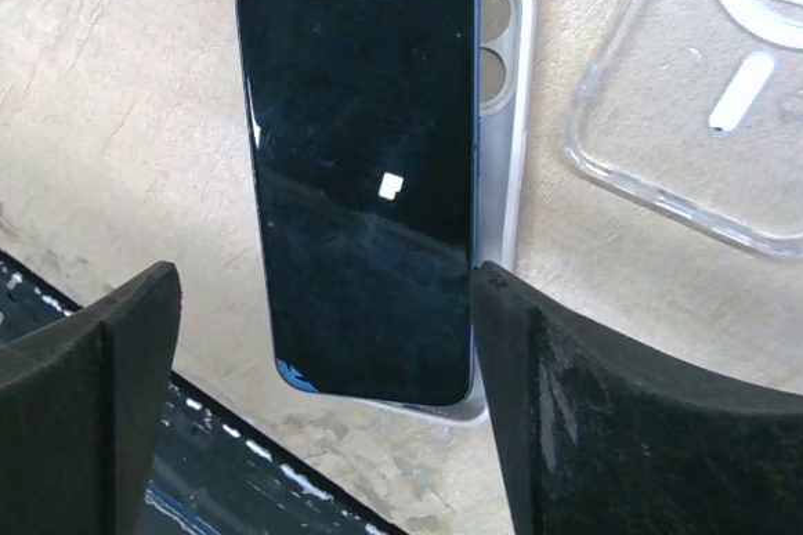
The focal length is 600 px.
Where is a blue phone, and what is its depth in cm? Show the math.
Pixel: (360, 169)
Edge pixels: (255, 184), (476, 176)
Size in pixels = √((476 − 255)² + (184 − 176)²) = 221 px
Physical size ≈ 7.0 cm
Distance = focal length × physical size / size in pixels = 600 × 7.0 / 221 = 19.0 cm
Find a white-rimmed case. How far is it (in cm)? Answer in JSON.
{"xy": [509, 51], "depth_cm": 17.7}
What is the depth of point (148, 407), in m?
0.122
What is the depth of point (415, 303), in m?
0.194
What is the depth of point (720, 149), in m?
0.163
